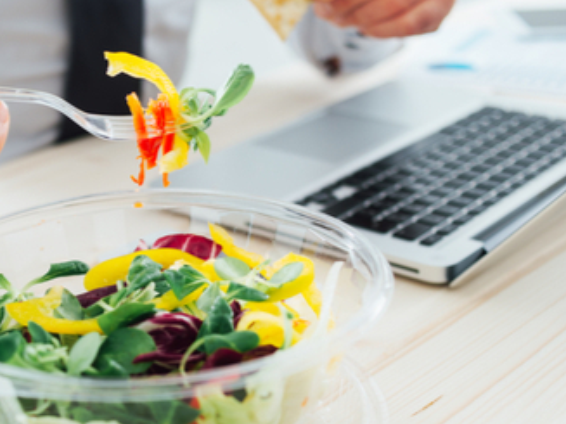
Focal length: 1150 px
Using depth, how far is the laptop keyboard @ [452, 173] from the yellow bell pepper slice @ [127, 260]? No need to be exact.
Approx. 12 in.

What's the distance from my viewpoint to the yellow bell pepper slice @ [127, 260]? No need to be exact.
Approx. 19 in.

